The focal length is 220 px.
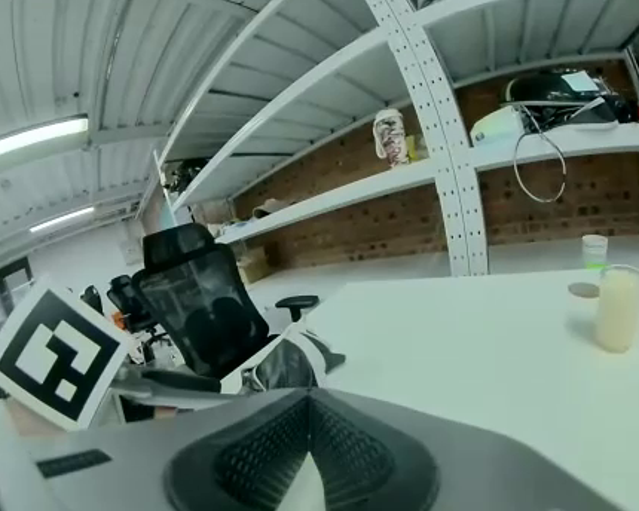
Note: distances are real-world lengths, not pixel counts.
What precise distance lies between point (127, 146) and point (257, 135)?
3032 millimetres

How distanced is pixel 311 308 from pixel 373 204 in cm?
76.8

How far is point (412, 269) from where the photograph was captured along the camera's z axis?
103.4 centimetres

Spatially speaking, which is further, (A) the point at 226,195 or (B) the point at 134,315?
(B) the point at 134,315

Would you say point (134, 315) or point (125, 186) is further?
point (125, 186)

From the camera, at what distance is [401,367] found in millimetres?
234

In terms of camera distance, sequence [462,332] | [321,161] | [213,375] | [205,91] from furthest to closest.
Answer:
[321,161], [205,91], [213,375], [462,332]

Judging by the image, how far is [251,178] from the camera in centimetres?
175.9

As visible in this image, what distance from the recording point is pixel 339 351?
0.304 metres

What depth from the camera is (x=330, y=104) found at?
0.931m

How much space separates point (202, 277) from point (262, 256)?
90.9 cm

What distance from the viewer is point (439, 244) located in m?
1.187

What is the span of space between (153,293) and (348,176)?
49.16 inches

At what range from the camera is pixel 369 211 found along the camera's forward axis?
139.2cm

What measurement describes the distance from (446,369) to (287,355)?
0.583 feet

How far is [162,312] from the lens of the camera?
793 millimetres

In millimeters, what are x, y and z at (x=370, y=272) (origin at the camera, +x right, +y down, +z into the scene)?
(278, 90, 1194)

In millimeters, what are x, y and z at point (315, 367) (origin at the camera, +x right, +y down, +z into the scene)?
(-4, 123, 228)

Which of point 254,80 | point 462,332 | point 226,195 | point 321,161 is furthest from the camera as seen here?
point 226,195

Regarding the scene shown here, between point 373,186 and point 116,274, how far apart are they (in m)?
6.160

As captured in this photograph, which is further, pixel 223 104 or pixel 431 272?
pixel 223 104

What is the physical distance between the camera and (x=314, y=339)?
0.258m

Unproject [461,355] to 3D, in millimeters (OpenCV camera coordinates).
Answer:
(166, 113, 220)
